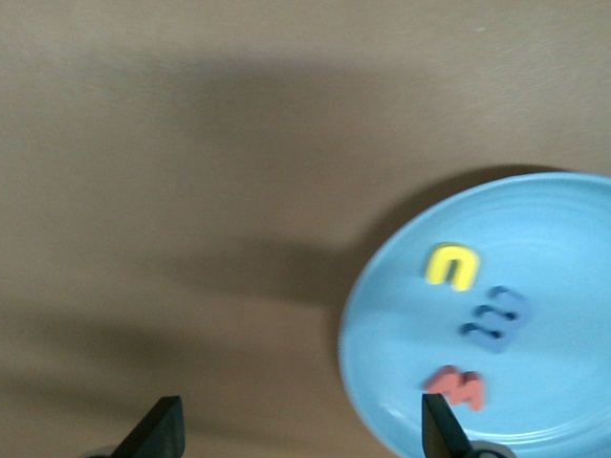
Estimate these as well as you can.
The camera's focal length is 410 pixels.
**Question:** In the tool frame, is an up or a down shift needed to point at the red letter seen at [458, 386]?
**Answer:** Down.

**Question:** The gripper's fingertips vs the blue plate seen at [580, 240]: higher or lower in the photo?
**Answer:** Lower.

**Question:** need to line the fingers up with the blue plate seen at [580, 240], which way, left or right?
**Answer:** Right.

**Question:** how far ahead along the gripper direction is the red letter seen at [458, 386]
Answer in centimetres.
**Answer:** 7.7 cm.

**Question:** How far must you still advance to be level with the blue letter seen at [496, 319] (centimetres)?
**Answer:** 6.2 cm.

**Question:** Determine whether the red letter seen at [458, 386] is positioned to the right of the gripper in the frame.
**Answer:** Yes.

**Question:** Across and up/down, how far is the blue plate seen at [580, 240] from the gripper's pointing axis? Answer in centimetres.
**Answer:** Right by 14.1 cm, up by 6.1 cm.

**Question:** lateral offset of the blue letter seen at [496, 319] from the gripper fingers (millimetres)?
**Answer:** Right by 104 mm.

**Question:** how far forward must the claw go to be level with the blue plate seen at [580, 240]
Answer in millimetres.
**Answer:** 52 mm.

